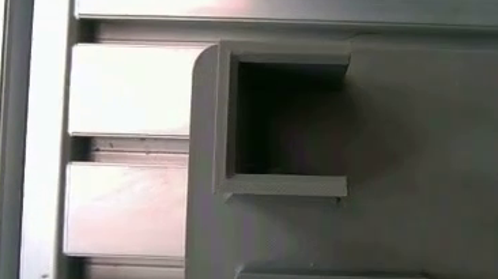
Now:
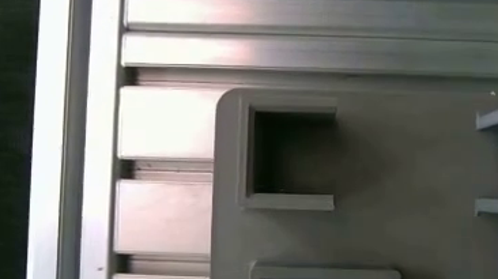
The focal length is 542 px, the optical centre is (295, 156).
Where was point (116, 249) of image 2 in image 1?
[66, 251]
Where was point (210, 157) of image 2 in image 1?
[186, 132]
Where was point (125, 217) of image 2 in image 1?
[78, 209]
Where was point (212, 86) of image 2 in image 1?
[190, 43]
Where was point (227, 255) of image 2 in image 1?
[206, 257]
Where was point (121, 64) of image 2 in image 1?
[75, 15]
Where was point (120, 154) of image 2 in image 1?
[72, 129]
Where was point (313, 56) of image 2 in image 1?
[317, 5]
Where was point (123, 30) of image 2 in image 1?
out of view
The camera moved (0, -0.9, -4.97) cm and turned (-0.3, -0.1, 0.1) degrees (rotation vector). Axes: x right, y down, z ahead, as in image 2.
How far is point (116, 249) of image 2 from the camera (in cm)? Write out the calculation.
Match in image 1: (66, 251)
Lens distortion: small
Corrected for the turn = (66, 251) rotated by (0.3, 0.1, -0.1) degrees = (67, 248)
Shift in x = 67 - 116 = -49 px
Pixels from centre = 67 - 295 = -228 px
Depth = (focal length * move right - pixels from centre * move ahead) / shift = (542 * 0 - (-228) * (-4.97)) / (-49) = (0 - 1133.16) / (-49) = -1133.16 / (-49) = 23.1 cm
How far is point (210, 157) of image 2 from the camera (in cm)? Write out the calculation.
Match in image 1: (186, 132)
Lens distortion: small
Corrected for the turn = (186, 132) rotated by (0.3, 0.1, -0.1) degrees = (187, 129)
Shift in y = 129 - 157 = -28 px
Pixels from centre = 129 - 156 = -27 px
Depth = (focal length * move down - pixels from centre * move ahead) / shift = (542 * (-0.9) - (-27) * (-4.97)) / (-28) = (-487.8 - 134.19) / (-28) = -621.99 / (-28) = 22.2 cm
